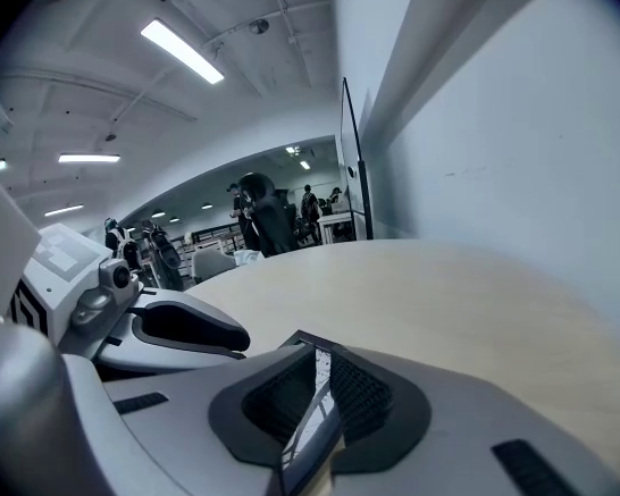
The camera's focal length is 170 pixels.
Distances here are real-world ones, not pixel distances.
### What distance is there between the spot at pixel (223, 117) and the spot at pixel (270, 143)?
1.18m

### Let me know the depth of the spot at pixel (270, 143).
2.79m

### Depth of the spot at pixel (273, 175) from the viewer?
4.04m

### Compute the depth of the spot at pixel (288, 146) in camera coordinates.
2.88m

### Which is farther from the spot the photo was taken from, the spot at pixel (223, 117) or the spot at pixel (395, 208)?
The spot at pixel (223, 117)

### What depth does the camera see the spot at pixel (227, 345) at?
0.13m

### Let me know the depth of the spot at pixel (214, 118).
2.72m

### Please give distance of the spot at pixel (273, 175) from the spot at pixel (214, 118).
1.81m

